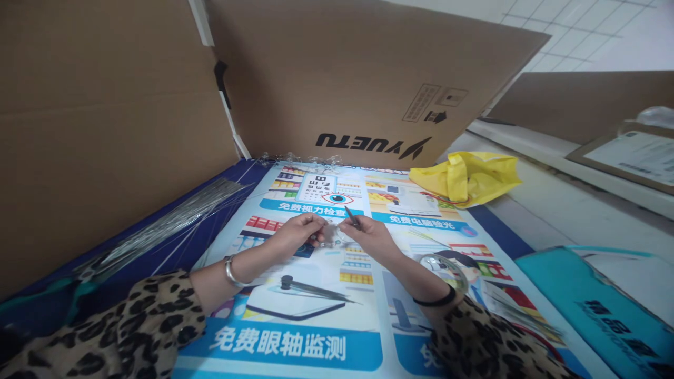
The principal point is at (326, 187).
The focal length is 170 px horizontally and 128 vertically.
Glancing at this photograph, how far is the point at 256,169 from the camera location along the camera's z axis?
51.9 centimetres

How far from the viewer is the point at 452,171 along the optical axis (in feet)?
1.48

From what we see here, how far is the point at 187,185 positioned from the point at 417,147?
0.67 meters

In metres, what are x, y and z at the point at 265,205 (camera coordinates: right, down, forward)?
(-0.145, 0.056, 0.393)

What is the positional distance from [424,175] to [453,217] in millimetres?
187

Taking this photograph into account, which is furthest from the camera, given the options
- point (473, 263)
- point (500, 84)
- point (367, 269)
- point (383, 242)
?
point (500, 84)

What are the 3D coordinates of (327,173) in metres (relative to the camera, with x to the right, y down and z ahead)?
(0.004, -0.062, 0.539)

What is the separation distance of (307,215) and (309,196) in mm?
134

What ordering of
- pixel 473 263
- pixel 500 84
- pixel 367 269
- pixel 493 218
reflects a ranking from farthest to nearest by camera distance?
pixel 493 218 > pixel 500 84 > pixel 473 263 > pixel 367 269

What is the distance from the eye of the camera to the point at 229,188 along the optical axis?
0.42 m

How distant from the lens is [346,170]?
57.5 centimetres

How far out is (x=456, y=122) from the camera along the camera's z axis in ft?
1.54

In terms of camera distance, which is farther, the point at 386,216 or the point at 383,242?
the point at 386,216

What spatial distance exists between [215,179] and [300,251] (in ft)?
1.12

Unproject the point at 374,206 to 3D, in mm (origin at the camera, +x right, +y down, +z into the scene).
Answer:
(126, 65, 438)

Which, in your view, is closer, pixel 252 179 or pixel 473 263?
pixel 473 263

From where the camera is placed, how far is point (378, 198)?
1.538 feet

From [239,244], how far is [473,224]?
0.56 m

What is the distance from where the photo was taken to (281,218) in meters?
0.37

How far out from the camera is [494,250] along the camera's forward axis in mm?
365

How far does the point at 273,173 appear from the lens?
507 mm

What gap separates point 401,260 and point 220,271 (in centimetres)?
24.8
